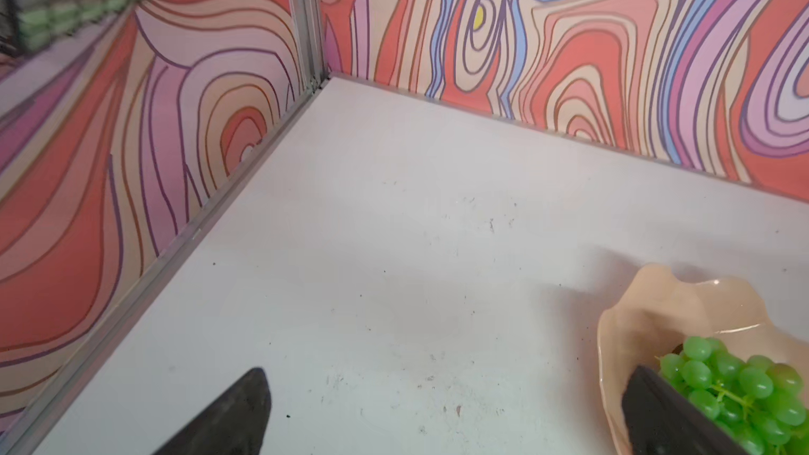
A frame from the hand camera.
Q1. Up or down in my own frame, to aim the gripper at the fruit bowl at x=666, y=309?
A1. down

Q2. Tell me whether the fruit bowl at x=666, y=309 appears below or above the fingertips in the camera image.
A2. above

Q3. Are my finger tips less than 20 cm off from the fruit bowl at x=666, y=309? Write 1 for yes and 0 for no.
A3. 0

